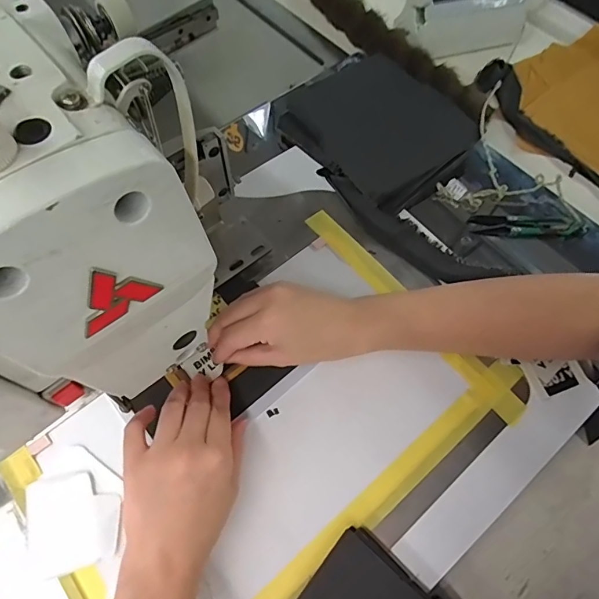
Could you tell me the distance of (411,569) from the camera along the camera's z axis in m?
0.323

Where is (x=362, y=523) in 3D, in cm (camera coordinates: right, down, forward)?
(4.8, 17.0, 33.3)

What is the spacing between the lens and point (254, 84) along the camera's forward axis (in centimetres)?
55.7

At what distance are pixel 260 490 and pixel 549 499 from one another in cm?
23.7

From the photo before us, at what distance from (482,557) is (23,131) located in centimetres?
40.1

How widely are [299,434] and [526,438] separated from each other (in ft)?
0.620

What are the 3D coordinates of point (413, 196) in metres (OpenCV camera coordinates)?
(0.121, -0.110, 0.466)

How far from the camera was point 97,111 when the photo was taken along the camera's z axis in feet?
0.538

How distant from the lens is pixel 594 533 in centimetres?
35.5

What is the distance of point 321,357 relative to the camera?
350mm

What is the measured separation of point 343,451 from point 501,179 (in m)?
0.360

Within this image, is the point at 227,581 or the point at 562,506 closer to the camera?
the point at 227,581

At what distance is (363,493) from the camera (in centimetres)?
34.4

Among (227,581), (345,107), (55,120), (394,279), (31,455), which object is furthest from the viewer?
(345,107)

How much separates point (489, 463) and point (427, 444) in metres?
0.053

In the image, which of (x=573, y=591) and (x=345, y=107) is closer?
(x=573, y=591)

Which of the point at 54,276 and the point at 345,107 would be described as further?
the point at 345,107

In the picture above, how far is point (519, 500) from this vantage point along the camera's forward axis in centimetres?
35.8

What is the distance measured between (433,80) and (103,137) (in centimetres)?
49.5

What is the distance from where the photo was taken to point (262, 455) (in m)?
0.358

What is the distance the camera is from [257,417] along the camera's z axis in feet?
1.200

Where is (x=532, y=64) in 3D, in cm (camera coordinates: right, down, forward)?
(31.8, -32.1, 59.8)

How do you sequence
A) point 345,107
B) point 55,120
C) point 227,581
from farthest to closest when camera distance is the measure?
point 345,107, point 227,581, point 55,120
